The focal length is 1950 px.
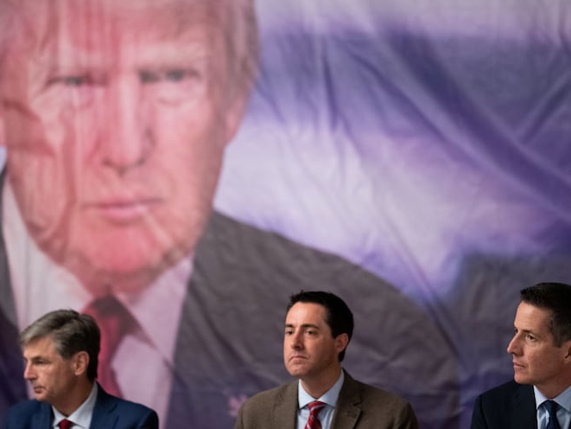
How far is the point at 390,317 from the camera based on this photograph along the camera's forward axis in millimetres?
7696

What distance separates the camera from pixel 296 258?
794cm

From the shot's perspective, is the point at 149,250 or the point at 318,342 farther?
the point at 149,250

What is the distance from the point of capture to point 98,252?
8.35m

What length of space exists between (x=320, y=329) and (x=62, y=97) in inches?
89.2

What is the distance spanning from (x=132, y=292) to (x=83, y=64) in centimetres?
102

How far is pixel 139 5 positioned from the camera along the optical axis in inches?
329

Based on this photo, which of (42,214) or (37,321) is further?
(42,214)

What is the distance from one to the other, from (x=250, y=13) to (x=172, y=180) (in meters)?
0.77

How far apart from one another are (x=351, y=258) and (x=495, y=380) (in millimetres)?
786

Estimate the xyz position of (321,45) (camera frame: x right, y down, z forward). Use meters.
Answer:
(0.15, -0.69, 7.97)

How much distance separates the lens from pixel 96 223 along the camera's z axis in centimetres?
835

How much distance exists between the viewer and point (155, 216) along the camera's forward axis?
27.0ft

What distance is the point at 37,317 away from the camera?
844 cm

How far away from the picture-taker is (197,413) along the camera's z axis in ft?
26.6

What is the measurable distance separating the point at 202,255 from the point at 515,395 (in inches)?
86.7

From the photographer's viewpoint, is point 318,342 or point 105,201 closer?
point 318,342

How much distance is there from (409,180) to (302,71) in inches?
27.7

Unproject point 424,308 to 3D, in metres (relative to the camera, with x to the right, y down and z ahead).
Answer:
(0.54, 0.37, 7.62)

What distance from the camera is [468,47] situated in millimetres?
7622

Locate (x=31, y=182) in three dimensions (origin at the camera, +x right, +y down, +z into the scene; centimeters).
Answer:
(-111, -14, 851)
